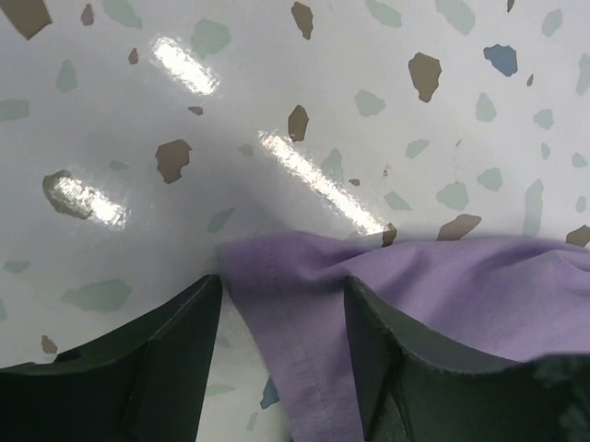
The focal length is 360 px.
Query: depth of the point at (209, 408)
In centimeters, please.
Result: approximately 16.6 centimeters
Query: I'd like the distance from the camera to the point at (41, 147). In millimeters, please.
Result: approximately 124 millimeters
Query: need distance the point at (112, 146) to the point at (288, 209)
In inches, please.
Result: approximately 2.8 inches
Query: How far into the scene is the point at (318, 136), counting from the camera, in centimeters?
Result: approximately 14.6 centimeters
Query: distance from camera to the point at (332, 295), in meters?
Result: approximately 0.153 meters
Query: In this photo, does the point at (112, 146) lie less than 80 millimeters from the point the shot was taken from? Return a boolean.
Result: false
